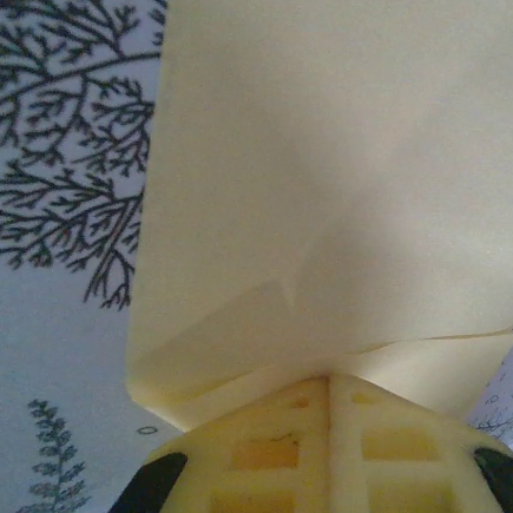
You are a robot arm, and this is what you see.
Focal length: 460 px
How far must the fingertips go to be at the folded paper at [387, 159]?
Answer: Around 51 mm.
